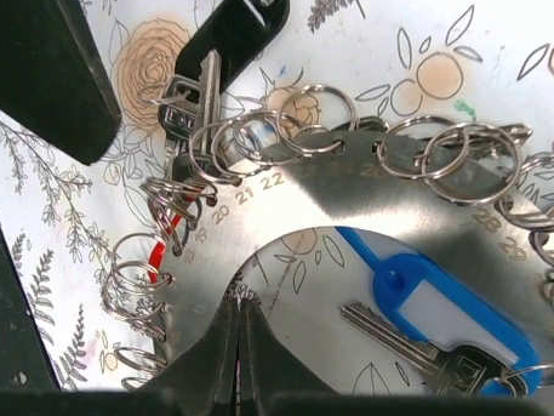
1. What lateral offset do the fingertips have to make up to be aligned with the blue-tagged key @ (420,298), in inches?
2.0 inches to the right, more or less.
